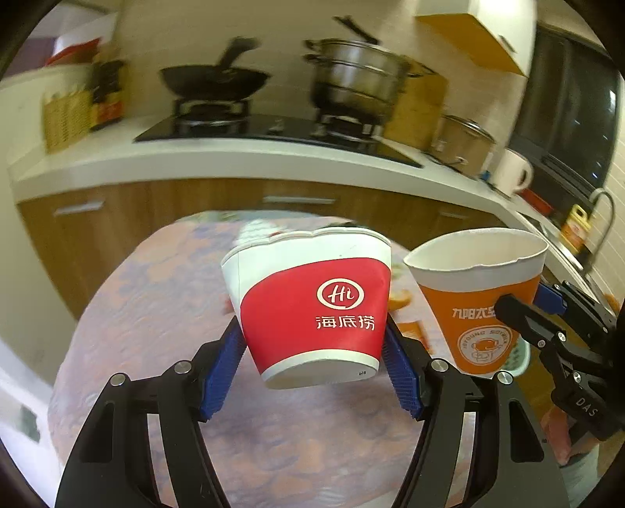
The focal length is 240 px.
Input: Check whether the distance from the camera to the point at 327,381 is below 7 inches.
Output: Yes
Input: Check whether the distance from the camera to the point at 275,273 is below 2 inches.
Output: No
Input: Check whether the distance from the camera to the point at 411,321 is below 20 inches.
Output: Yes
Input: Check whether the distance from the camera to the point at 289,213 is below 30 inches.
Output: Yes
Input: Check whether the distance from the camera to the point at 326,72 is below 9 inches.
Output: No
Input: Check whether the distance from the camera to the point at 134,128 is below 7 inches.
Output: No
